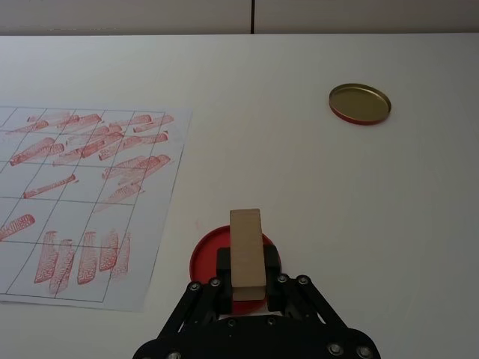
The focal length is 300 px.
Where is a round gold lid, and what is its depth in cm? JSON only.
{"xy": [359, 103], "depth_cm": 32.3}
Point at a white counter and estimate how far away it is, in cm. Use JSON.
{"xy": [314, 194], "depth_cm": 25.8}
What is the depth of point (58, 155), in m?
0.278
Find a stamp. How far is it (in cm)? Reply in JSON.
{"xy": [246, 258], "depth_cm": 16.0}
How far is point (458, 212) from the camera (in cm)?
24.8
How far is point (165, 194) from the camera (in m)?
0.255
